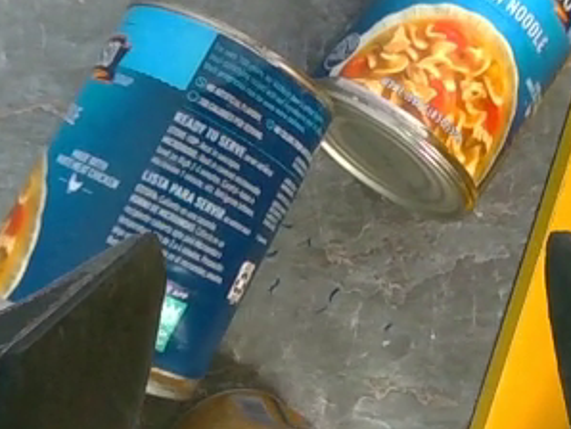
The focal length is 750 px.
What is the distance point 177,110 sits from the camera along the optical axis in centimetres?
23.2

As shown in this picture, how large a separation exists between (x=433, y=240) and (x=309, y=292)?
0.216ft

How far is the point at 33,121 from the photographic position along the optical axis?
0.975 feet

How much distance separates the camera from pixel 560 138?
14.74 inches

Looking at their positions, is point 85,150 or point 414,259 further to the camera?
point 414,259

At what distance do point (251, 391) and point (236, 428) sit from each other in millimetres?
46

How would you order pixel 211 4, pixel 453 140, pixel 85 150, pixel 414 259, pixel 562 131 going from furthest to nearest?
pixel 562 131, pixel 414 259, pixel 211 4, pixel 453 140, pixel 85 150

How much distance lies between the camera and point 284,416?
0.994 feet

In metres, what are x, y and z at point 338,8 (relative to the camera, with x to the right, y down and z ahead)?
(0.024, -0.094, 0.334)

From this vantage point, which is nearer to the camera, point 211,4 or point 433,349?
point 211,4

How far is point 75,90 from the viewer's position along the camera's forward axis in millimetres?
301

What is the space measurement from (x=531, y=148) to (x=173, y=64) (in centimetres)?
21.0

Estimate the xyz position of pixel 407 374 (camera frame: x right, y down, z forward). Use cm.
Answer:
(5.7, 7.4, 35.1)

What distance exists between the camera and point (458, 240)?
357 mm

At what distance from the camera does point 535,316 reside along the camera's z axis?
0.361 metres

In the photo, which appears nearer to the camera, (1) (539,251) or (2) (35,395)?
(2) (35,395)

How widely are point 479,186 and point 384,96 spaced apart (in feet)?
0.178

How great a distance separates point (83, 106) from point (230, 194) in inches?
2.17

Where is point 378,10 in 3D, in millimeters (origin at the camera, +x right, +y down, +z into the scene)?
(36, -78, 279)

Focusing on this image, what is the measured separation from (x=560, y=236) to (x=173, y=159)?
132mm

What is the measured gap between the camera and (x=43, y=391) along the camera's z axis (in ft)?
0.323

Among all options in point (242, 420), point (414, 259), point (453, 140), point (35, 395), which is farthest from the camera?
point (414, 259)

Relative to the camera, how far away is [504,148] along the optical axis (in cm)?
28.2
